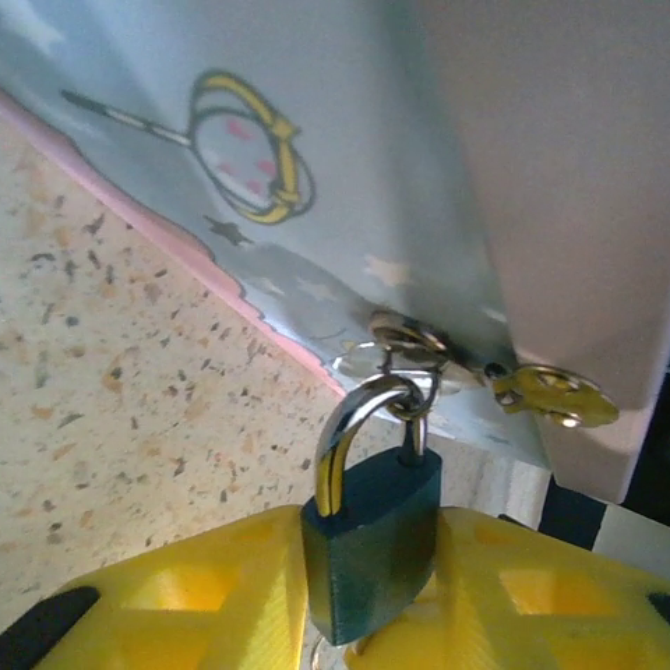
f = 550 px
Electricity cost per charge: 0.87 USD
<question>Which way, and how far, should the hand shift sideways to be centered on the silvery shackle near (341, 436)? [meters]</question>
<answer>left 0.005</answer>
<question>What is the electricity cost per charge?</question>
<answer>0.87 USD</answer>
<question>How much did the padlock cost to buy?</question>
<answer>I can't tell the padlock's price from a photo.</answer>
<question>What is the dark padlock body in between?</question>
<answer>The two yellow gripper fingers</answer>
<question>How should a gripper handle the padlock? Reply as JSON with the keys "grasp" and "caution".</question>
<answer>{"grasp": "hold the body firmly from both sides", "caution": "avoid tugging on whatever the shackle is hooked to"}</answer>
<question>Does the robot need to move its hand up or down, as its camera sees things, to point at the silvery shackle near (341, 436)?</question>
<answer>up</answer>
